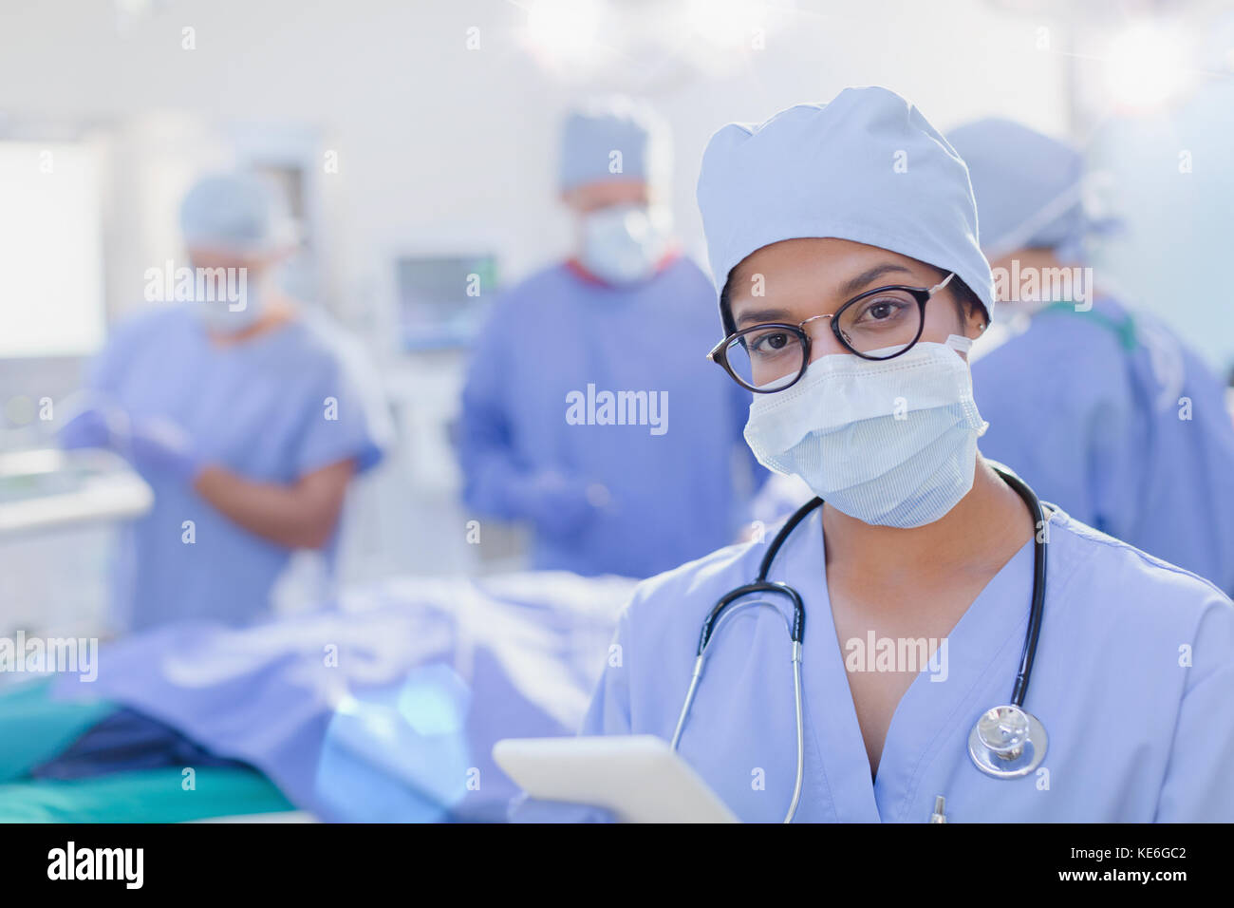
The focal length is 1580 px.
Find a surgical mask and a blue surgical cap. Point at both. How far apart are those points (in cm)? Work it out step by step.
Surgical mask: at (876, 434), depth ≈ 99.9 cm
Blue surgical cap: at (842, 187), depth ≈ 98.8 cm
Offset across the image ≈ 15.6 cm
Depth offset = 99.9 - 98.8 = 1.1 cm
Distance = √(offset across the image² + depth offset²) = √(15.6² + 1.1²) = 15.6 cm
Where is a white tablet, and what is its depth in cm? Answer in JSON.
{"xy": [613, 777], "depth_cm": 88.6}
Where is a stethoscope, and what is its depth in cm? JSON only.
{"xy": [991, 730], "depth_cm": 96.1}
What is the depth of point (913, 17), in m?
1.436
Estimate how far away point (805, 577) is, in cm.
108.3
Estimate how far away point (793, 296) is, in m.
0.986
